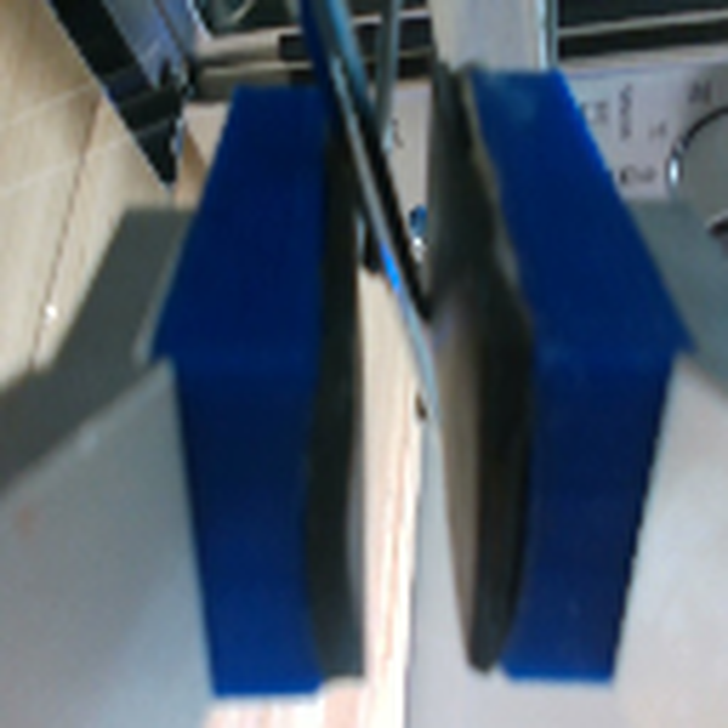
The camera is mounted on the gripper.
- I want to know how far point column 218, row 71 is from the camera.
Options: 8in | 5in | 3in
- 8in
- Where along the depth axis is point column 133, row 76, counting from the camera?
Options: 8in | 14in | 4in | 2in
- 8in
- From where this photo was taken, how far away is point column 162, row 65?
Options: 21in | 13in | 8in | 5in
- 8in
- Give the depth of point column 179, row 105 relative to the camera.
Options: 3in | 5in | 8in
- 8in
